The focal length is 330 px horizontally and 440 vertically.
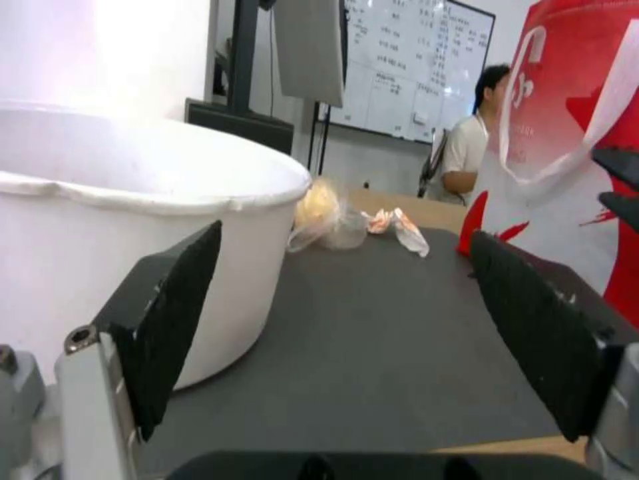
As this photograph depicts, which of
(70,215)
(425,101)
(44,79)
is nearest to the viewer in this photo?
(70,215)

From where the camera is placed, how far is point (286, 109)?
112.46 inches

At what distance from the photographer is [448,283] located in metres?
0.414

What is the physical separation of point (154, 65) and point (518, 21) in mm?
3455

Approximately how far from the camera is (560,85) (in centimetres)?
35.5

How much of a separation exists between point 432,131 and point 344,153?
87.2cm

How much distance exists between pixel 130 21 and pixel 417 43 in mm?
2709

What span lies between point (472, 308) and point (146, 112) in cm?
67.8

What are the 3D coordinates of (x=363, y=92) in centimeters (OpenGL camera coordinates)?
(39.7, 100.9, -289.1)

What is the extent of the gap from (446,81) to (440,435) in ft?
10.739

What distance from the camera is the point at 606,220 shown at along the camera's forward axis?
33.4cm

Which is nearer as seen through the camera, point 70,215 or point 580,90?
point 70,215

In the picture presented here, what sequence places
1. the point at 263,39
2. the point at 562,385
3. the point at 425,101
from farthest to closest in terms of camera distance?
the point at 425,101
the point at 263,39
the point at 562,385

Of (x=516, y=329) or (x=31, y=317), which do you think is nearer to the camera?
(x=516, y=329)

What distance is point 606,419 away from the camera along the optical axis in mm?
73

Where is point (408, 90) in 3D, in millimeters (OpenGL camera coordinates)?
(830, 1059, -2990)

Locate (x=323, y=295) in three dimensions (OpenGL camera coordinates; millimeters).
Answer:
(4, -38, -315)

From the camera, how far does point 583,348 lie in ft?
0.250

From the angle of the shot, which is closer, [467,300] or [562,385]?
[562,385]

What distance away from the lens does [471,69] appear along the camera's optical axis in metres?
3.047

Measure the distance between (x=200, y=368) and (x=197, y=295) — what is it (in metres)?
0.090

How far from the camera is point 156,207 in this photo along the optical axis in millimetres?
129

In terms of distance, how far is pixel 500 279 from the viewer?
104mm
